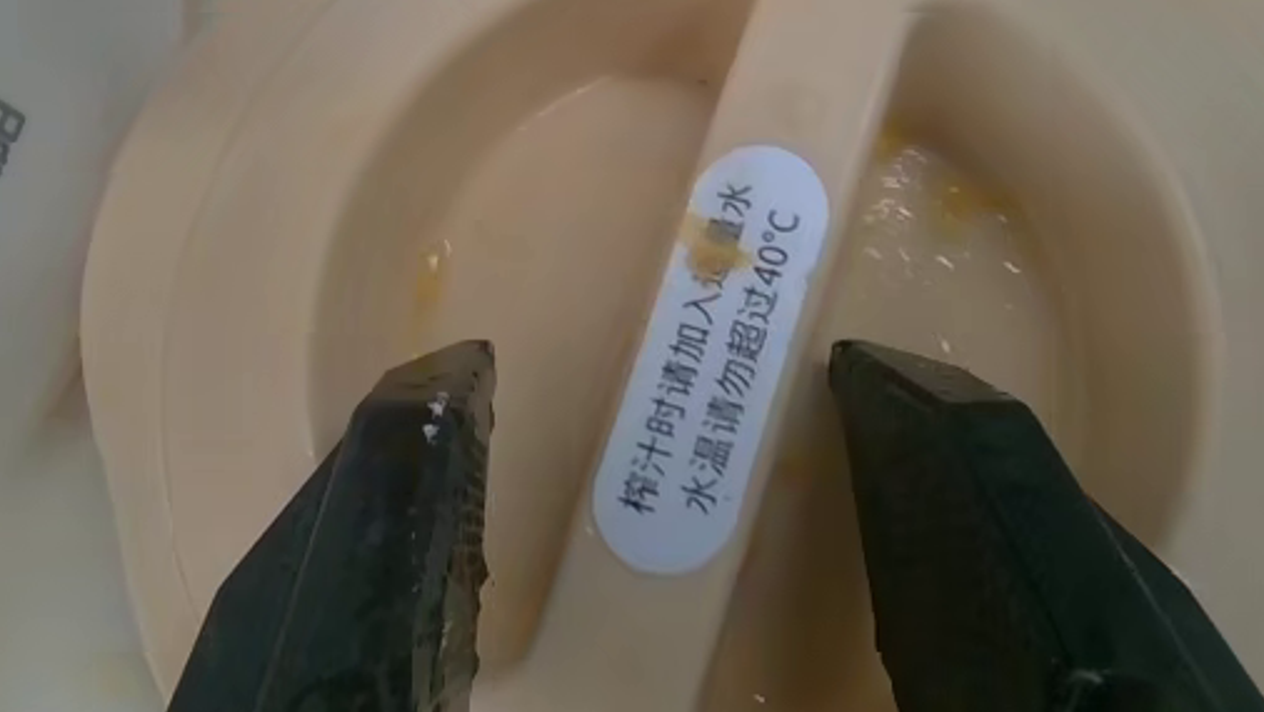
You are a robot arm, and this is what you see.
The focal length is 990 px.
Let me know the length of the white oval label. Measure in centimetres. Roughly is fine. Return JSON.
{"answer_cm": 4}

What's the depth of the white oval label in this frame (centimetres)? Roughly is fine. Return JSON.
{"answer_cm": 9}

